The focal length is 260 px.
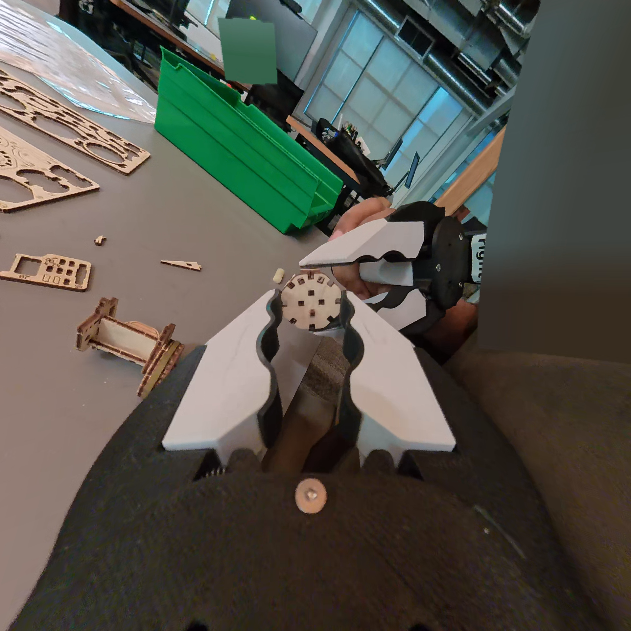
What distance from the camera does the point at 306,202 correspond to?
1.309 ft

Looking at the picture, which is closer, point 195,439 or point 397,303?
point 195,439

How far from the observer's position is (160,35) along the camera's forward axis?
6.056 feet

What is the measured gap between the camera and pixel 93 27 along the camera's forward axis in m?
2.259

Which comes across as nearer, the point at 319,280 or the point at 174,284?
the point at 319,280

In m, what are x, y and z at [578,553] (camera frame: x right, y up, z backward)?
(0.105, -0.094, -0.105)

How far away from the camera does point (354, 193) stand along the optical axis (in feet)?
11.648

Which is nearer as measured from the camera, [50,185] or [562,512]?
[562,512]

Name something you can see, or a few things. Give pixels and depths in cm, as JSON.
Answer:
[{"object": "grey table", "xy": [191, 218], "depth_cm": 30.6}, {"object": "green bin", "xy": [245, 143], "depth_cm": 38.6}, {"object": "small slotted plate", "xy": [51, 271], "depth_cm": 16.4}, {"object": "round notched wooden disc", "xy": [311, 307], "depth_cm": 14.4}, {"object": "small wooden sub-assembly", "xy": [126, 338], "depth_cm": 14.0}]

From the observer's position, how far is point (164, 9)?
2064 mm

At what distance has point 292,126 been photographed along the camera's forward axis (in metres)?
1.445

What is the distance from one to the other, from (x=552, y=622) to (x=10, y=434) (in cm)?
17.7

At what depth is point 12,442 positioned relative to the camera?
11.0 cm

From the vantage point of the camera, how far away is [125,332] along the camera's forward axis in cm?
13.7

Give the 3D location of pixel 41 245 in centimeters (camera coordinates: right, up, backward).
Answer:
(-18.2, 4.6, -17.6)

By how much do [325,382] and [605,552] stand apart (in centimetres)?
19.9

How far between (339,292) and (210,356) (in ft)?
0.253

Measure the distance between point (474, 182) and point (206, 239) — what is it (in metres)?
2.713
